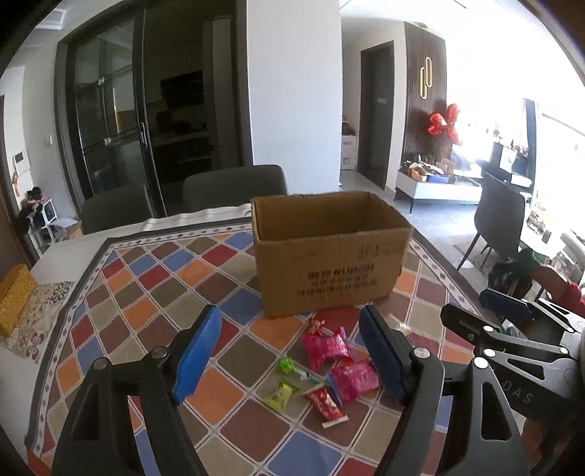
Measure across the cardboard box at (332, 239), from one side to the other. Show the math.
Physical span: about 20.2 cm
Opposite edges: (330, 193), (337, 306)
Apparent span = sqrt((337 - 330)^2 + (306 - 193)^2) = 113 px
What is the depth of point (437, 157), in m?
2.185
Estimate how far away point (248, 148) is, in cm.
131.0
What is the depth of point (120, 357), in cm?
27.4
